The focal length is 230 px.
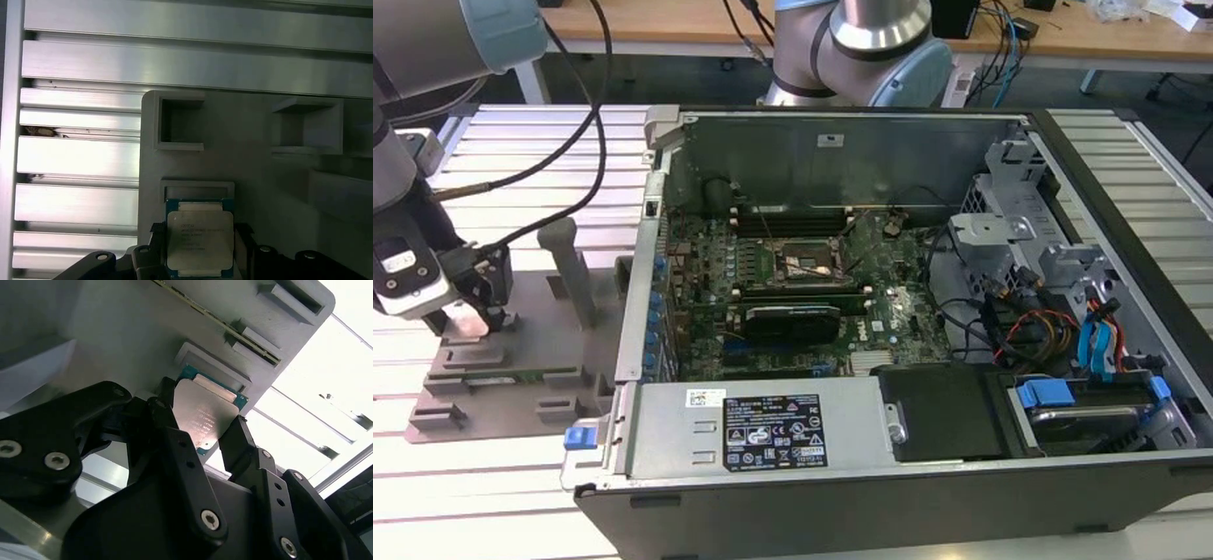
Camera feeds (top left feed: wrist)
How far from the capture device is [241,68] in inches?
7.67

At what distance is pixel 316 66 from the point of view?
0.197m

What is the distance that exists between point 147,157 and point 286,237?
0.134 metres

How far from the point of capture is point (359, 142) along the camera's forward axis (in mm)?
186

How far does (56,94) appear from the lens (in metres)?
0.190

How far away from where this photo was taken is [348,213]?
0.149 meters

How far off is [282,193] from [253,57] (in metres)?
0.117

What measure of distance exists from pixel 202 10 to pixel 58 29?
12.1 centimetres

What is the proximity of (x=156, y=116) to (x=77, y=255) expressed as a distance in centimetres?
14.0

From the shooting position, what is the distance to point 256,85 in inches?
7.69

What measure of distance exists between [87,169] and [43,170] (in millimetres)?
37

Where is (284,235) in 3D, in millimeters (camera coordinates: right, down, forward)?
(82, 77, 191)

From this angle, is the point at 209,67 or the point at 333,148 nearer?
the point at 333,148

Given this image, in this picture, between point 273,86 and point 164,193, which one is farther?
point 273,86

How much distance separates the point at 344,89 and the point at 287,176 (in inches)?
3.60

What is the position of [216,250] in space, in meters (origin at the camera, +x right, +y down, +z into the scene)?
(0.019, 0.067, 0.142)

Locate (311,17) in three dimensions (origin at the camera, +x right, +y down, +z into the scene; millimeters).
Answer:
(108, -108, 197)

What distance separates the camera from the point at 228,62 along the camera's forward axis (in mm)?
195

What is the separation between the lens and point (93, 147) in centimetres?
19.2

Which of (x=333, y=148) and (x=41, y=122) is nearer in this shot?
(x=333, y=148)

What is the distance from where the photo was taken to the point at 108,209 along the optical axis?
192mm
